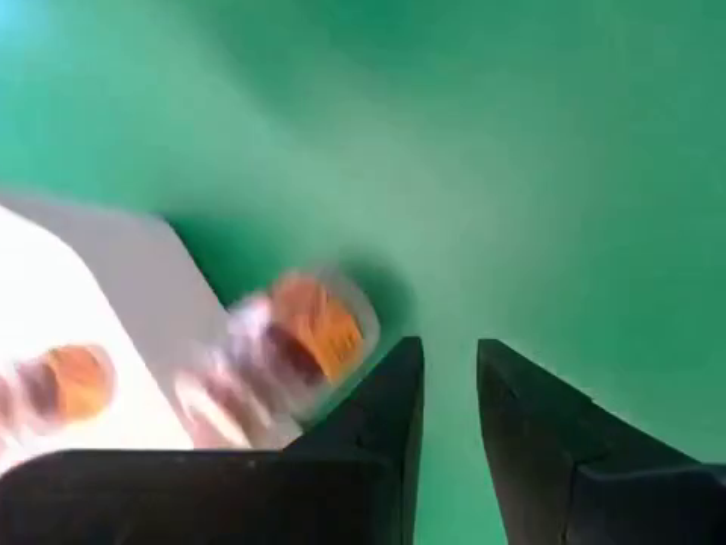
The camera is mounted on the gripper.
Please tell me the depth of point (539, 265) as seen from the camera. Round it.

I'd estimate 16 cm.

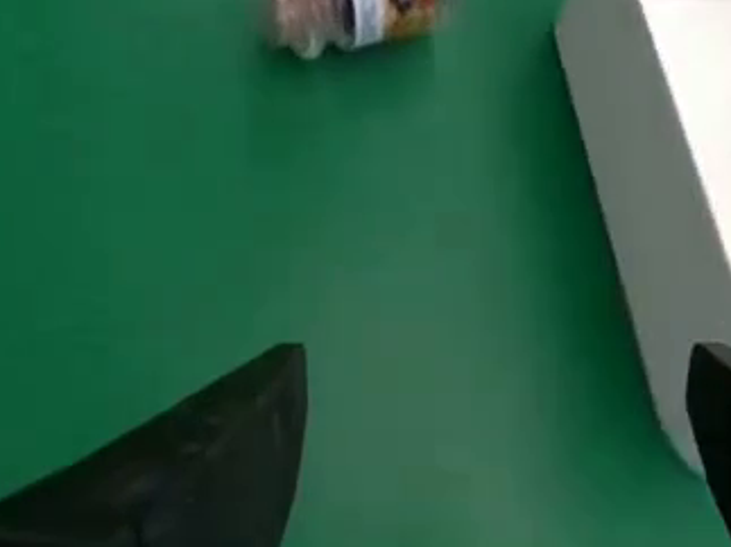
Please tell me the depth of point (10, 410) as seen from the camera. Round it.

I'd estimate 18 cm.

